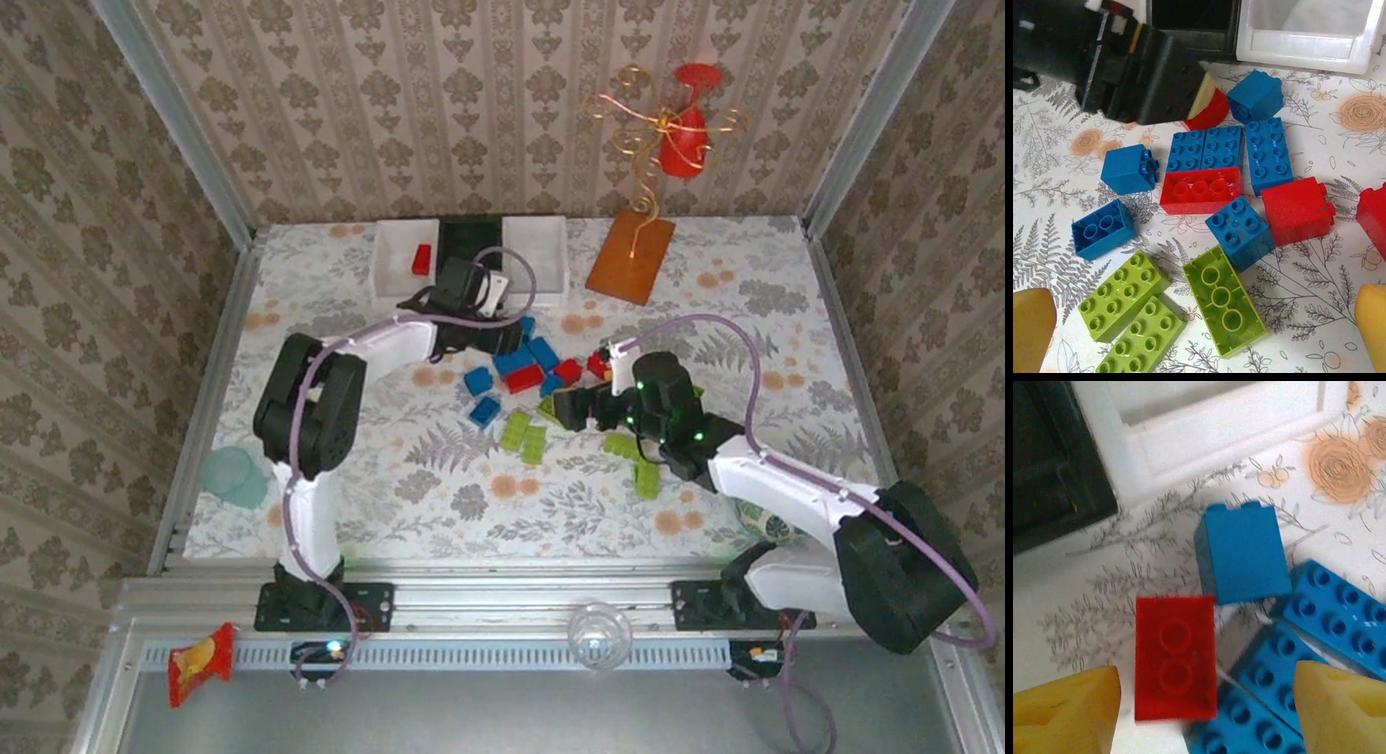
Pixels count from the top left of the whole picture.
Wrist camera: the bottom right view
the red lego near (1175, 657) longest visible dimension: 4.8 cm
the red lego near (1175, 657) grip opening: 3.2 cm
